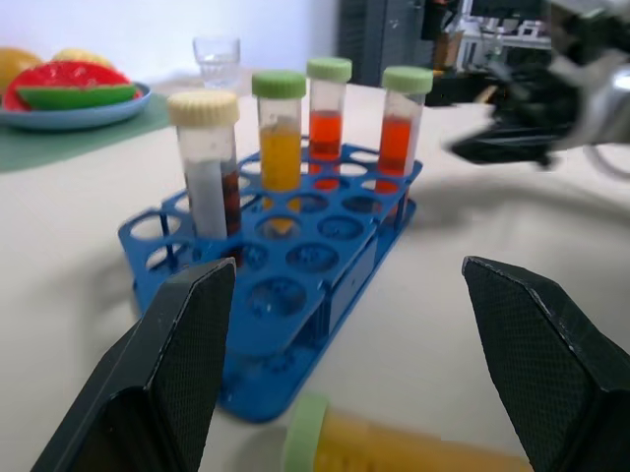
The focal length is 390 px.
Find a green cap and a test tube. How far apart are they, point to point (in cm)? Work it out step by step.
Green cap: pixel (270, 84), depth ≈ 22.9 cm
Test tube: pixel (204, 115), depth ≈ 17.8 cm
Offset across the image ≈ 4.2 cm
Depth offset = 22.9 - 17.8 = 5.1 cm
Straight-line distance = √(offset across the image² + depth offset²) = √(4.2² + 5.1²) = 6.6 cm
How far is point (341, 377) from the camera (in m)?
0.192
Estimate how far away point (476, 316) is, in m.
0.096
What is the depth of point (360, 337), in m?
0.214
